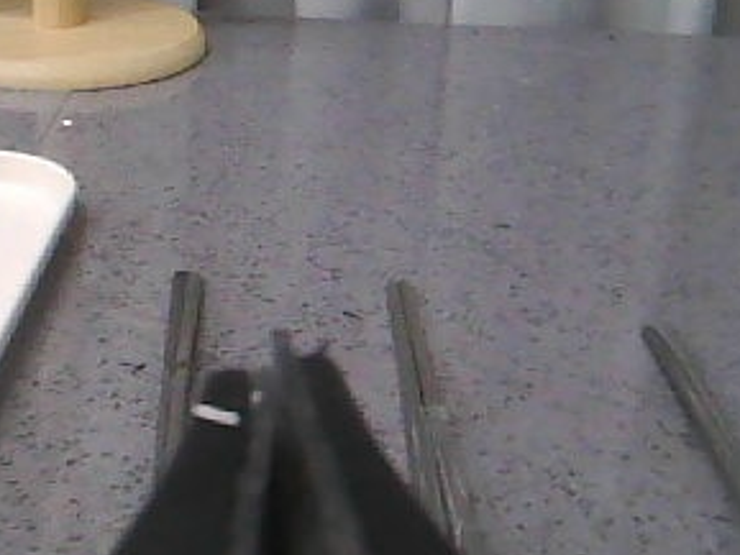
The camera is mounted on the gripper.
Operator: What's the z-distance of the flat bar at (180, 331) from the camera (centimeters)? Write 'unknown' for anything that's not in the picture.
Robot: Roughly 36.1 cm.
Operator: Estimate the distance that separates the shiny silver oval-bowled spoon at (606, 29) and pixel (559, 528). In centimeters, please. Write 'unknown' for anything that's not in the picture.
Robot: unknown
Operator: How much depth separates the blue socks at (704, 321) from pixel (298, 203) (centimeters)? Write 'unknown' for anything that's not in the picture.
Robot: unknown
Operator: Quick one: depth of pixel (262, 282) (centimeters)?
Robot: Roughly 39.3 cm.
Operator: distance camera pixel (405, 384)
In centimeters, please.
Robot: Roughly 34.3 cm.
